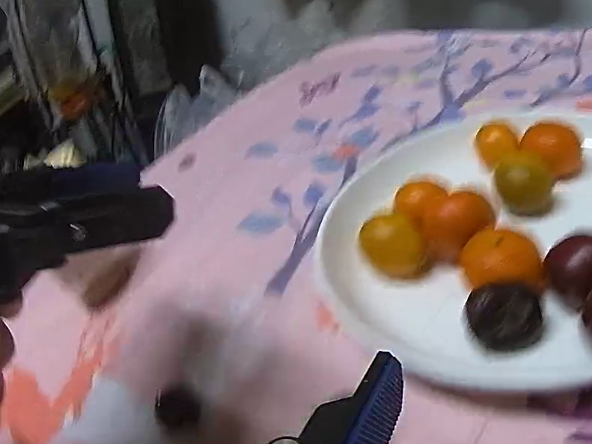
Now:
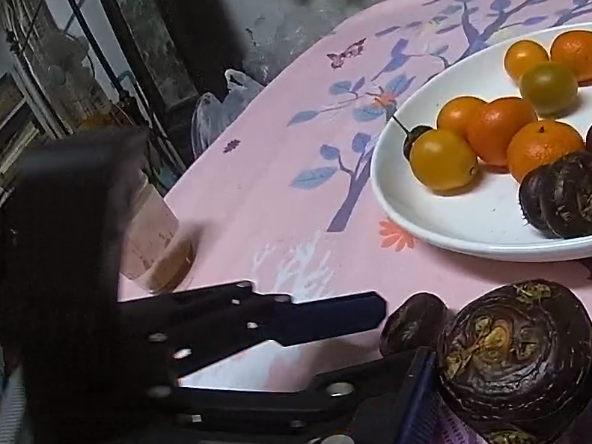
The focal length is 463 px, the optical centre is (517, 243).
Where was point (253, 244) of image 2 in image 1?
[190, 283]
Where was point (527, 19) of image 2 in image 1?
[506, 91]
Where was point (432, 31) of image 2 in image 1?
[409, 83]
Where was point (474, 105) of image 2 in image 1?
[434, 192]
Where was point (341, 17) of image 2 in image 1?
[324, 41]
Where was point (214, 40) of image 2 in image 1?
[198, 34]
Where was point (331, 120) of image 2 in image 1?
[289, 162]
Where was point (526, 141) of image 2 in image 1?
[481, 250]
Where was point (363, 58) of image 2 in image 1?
[334, 98]
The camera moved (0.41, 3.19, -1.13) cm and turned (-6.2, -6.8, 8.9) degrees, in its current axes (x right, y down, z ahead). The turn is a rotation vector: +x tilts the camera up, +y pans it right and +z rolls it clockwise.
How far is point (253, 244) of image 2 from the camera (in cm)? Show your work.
In image 1: (190, 283)
Lens distortion: too large to triangulate
Depth ~ 32.1 cm
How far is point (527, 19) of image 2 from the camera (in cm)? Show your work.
In image 1: (506, 91)
Lens distortion: too large to triangulate
Depth ~ 44.6 cm
